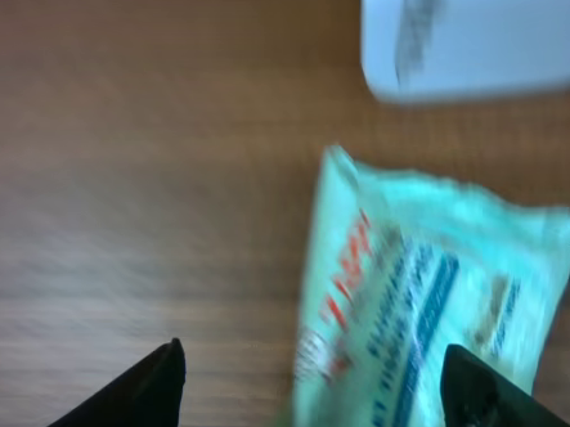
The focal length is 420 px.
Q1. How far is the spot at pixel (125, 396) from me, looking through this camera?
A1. 70 mm

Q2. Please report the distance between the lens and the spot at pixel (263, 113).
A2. 172 mm

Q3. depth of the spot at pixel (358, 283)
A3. 135 mm

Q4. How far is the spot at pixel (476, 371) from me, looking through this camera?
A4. 75 mm

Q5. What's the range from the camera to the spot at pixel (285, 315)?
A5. 144 mm

